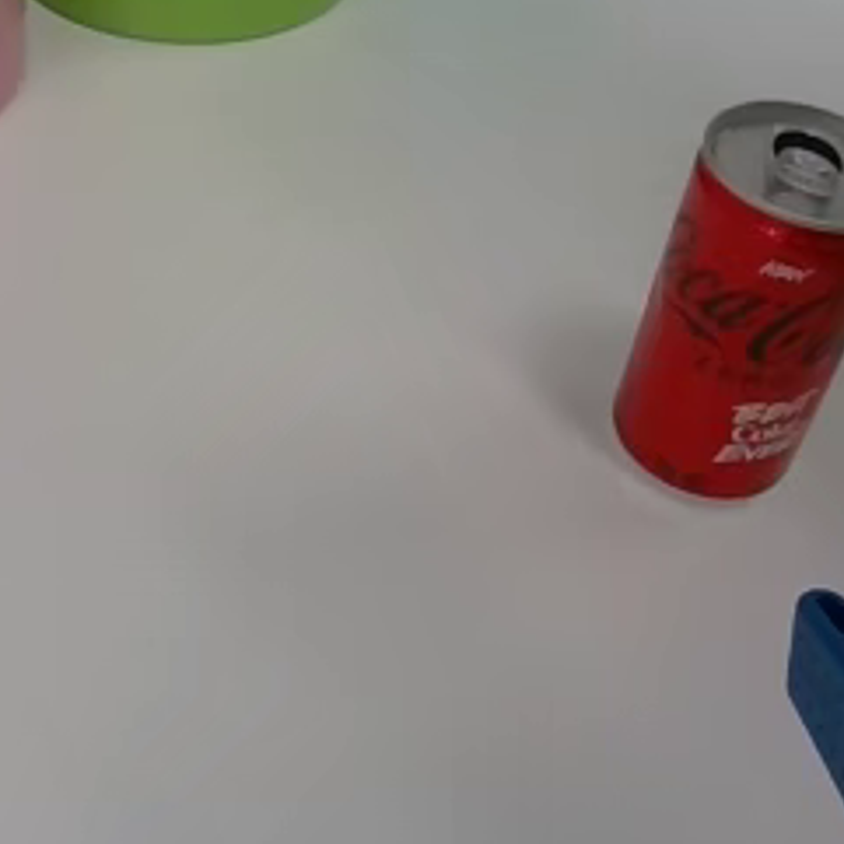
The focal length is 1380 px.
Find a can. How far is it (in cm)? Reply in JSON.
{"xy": [758, 299], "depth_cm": 33.6}
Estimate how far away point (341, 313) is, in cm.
43.6
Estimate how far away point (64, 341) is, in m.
0.417
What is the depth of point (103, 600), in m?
0.345
